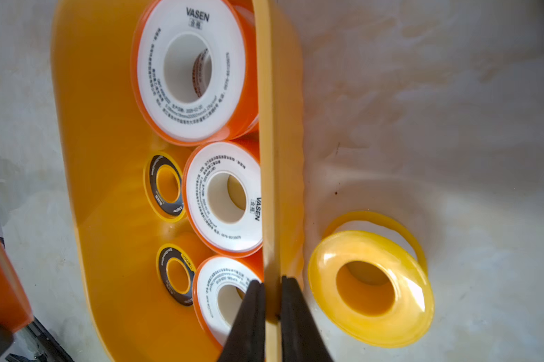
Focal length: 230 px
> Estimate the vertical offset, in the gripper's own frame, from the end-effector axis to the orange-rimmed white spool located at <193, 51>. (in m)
up: 0.08 m
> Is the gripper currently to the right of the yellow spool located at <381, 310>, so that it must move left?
no
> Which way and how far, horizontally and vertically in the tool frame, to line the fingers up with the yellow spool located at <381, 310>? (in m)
right: 0.05 m / down: 0.03 m
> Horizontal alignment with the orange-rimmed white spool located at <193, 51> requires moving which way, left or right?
left
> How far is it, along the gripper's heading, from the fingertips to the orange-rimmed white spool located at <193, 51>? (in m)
0.08 m
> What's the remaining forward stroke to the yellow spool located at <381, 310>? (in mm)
12 mm
